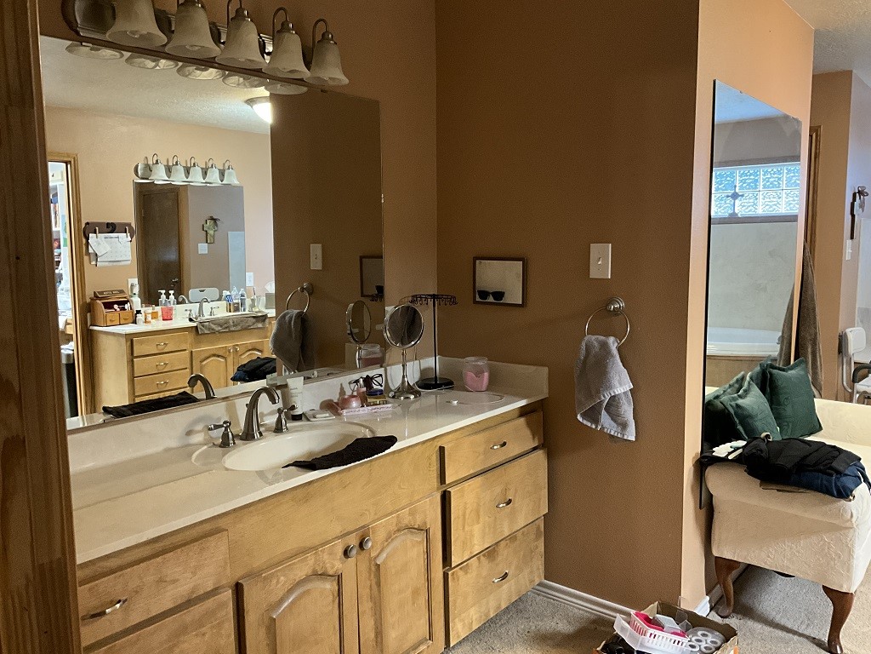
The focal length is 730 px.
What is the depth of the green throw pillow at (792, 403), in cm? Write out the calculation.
Endpoints: (781, 366), (802, 438)
True size ≈ 34.2 cm
Size in pixels = √((802 - 781)² + (438 - 366)²) = 75 px
Depth = focal length · true size / size in pixels = 730 · 34.2 / 75 = 332.9 cm
